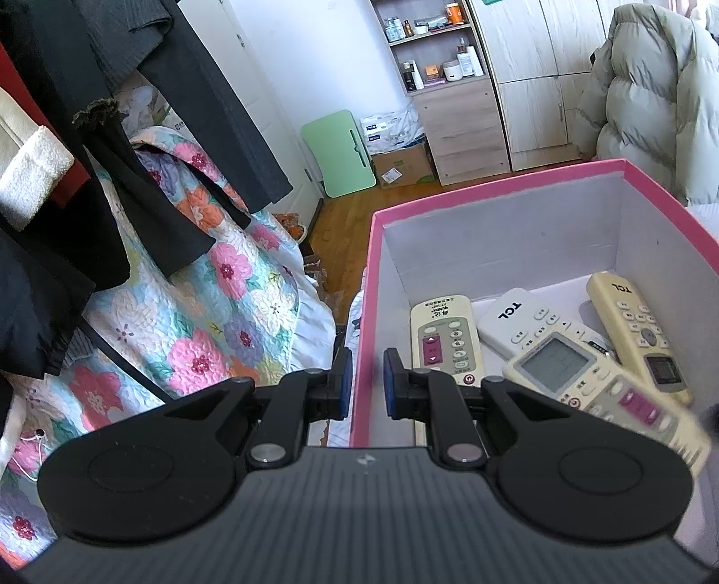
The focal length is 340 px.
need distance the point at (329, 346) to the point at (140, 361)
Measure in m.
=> 0.69 meters
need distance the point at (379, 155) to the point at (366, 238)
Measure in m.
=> 0.62 meters
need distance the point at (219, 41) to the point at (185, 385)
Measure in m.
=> 1.86 meters
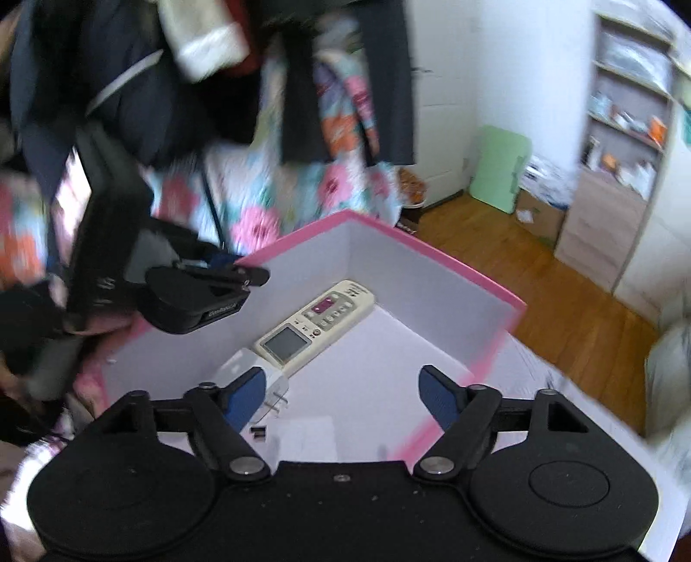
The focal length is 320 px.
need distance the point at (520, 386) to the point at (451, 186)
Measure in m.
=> 2.18 meters
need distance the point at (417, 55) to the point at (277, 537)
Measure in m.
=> 1.91 meters
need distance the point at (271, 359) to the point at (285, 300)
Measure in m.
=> 0.07 meters
